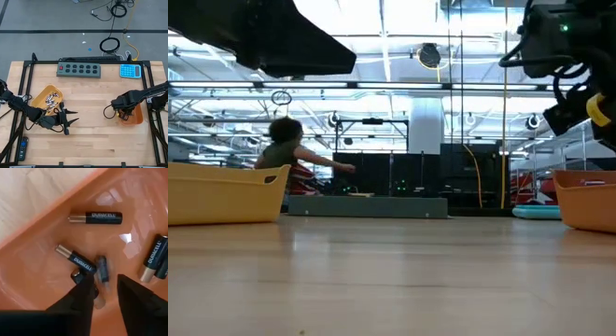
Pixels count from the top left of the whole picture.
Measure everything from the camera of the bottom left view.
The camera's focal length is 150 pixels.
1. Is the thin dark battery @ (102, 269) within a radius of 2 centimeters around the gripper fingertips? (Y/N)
N.
